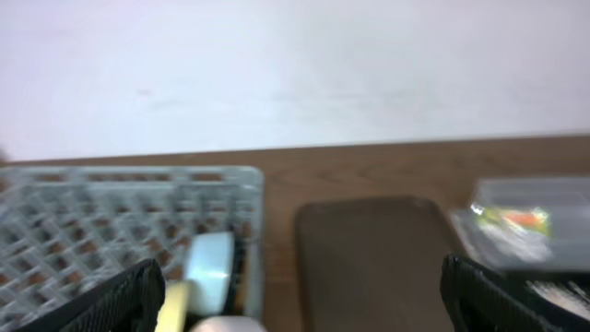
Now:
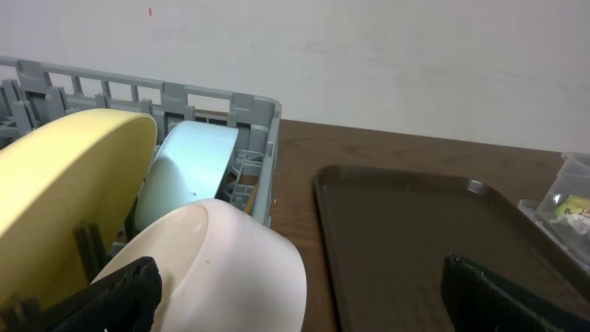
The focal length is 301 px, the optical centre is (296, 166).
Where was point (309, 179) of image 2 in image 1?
[290, 216]
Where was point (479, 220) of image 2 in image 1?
[416, 235]
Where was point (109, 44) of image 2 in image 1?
[116, 119]
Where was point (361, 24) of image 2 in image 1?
[321, 73]
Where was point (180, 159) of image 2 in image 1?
[199, 278]
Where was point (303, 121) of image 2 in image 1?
[285, 147]
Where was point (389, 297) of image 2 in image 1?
[340, 314]
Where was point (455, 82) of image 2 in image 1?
[410, 102]
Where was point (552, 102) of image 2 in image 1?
[498, 104]
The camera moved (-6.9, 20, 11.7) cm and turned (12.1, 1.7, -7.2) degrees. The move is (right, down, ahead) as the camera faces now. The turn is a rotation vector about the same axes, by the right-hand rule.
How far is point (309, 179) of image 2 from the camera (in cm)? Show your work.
Match in image 1: (290, 216)
Lens distortion: small
Corrected for the turn = (290, 216) rotated by (-12.1, -1.7, 7.2) degrees = (270, 283)
Parallax in y = 283 - 179 = 104 px
Pixels from centre = 283 - 166 = 117 px
Depth = (focal length * move down - pixels from centre * move ahead) / parallax = (301 * 20 - 117 * 11.7) / 104 = (6020 - 1368.9) / 104 = 4651.1 / 104 = 44.7 cm
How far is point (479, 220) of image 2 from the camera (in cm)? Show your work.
Match in image 1: (416, 235)
Lens distortion: small
Corrected for the turn = (416, 235) rotated by (-12.1, -1.7, 7.2) degrees = (401, 321)
Parallax in y = 321 - 220 = 101 px
Pixels from centre = 321 - 166 = 155 px
Depth = (focal length * move down - pixels from centre * move ahead) / parallax = (301 * 20 - 155 * 11.7) / 101 = (6020 - 1813.5) / 101 = 4206.5 / 101 = 41.6 cm
